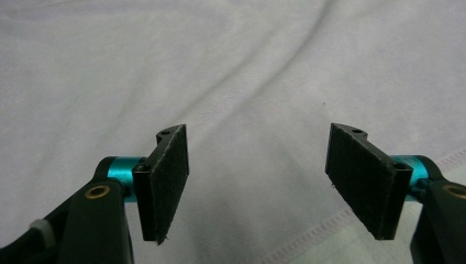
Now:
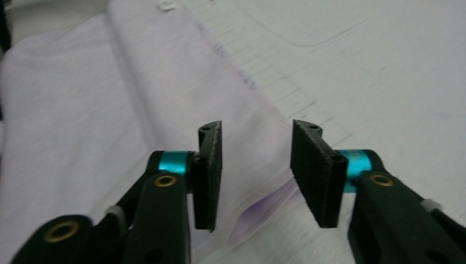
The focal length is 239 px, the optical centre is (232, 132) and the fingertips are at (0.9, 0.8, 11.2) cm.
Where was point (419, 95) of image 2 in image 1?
out of view
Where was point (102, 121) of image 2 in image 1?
[89, 108]
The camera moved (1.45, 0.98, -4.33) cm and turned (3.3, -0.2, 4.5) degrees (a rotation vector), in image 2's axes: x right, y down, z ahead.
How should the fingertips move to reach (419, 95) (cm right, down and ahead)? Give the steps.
Same point in image 1: out of view, so can't triangulate
Depth ≈ 18.7 cm
Right of the camera ≈ 14.8 cm
Down from the camera ≈ -3.0 cm
From the fingertips = (right, down, depth) - fingertips = (14.8, -3.0, 18.7) - (0.9, 0.8, 11.2) = (13.9, -3.8, 7.5) cm
Between the fingers? no
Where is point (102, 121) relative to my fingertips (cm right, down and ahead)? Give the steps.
Same point in image 1: (89, 108)
Lens distortion: small
Without the rotation = (89, 108) rotated by (-3.3, 0.2, -4.5) degrees = (90, 133)
Disparity in x = 90 - 102 = -12 px
Pixels from centre = 90 - 232 = -142 px
Depth = (focal length × move right - pixels from centre × move ahead) / disparity = (239 × 1.45 - (-142) × (-4.33)) / (-12) = (346.55 - 614.86) / (-12) = -268.31 / (-12) = 22.4 cm
Right of the camera = (x - centre x) × depth / focal length = (102 - 232) × 22.4 / 239 = -12.2 cm
Down from the camera = (y - centre y) × depth / focal length = (121 - 132) × 22.4 / 239 = -1.0 cm
From the fingertips = (right, down, depth) - fingertips = (-12.2, -1.0, 22.4) - (0.9, 0.8, 11.2) = (-13.1, -1.8, 11.2) cm
Between the fingers? no
